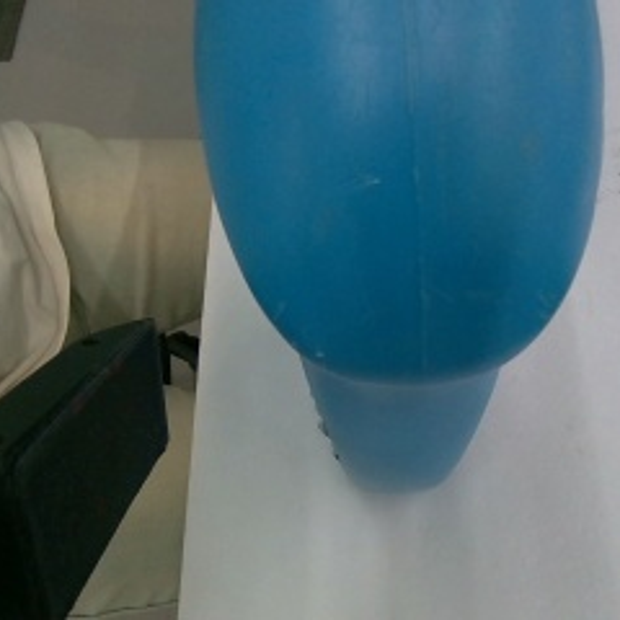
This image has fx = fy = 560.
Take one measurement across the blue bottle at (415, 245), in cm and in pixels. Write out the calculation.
Physical size ≈ 4.4 cm
Endpoints: (231, 245), (585, 245)
Size in the image = 585 - 231 = 354 px
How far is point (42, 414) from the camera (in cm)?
6.6
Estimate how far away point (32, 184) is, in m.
0.365
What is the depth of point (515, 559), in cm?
18.3
